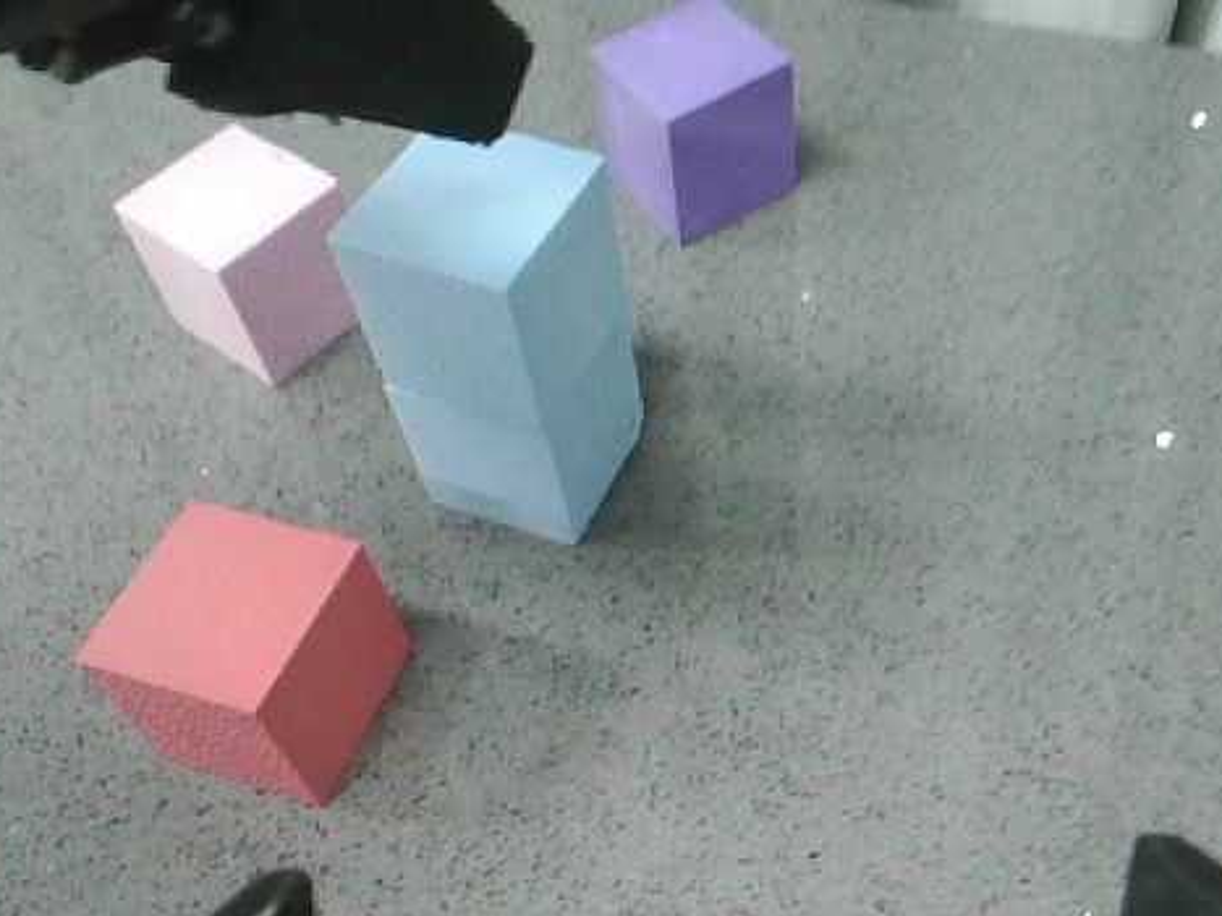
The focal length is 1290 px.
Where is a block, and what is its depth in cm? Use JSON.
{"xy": [255, 647], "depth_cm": 36.8}
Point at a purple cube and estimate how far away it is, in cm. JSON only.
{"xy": [692, 85], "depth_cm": 50.1}
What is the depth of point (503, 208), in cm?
37.4
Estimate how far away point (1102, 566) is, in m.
0.44
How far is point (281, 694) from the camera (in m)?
0.37
